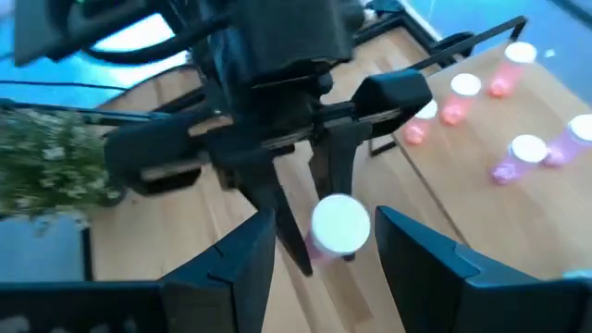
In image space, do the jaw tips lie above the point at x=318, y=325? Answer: Yep
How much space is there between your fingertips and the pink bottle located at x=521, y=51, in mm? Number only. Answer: 317
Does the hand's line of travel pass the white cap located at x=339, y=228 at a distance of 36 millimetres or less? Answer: Yep
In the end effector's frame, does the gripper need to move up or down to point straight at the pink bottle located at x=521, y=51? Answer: up
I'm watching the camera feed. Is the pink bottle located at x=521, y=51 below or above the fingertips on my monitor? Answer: Above
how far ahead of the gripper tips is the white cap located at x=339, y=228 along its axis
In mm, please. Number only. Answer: 16
